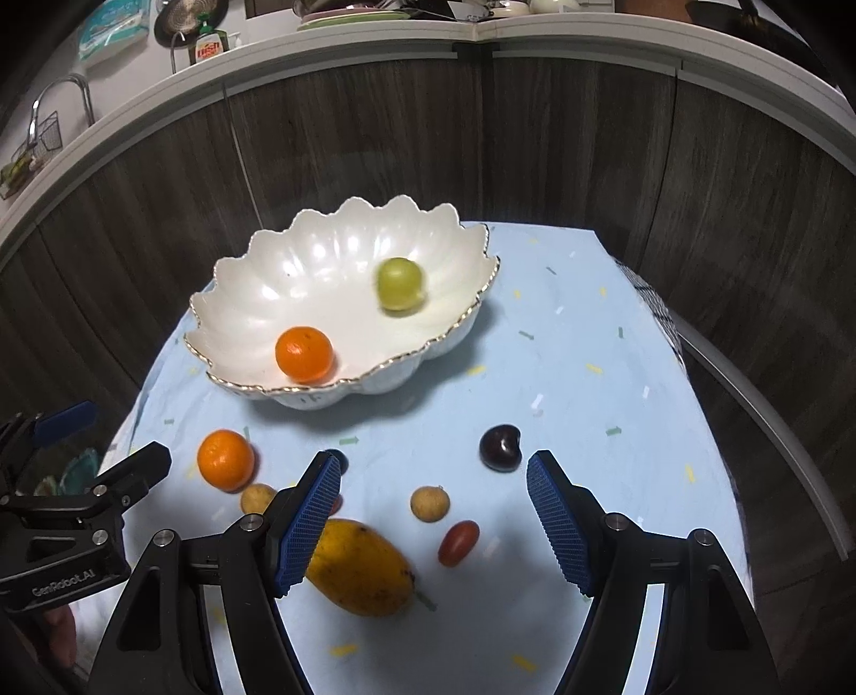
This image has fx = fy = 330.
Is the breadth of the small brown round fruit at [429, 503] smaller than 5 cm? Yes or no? Yes
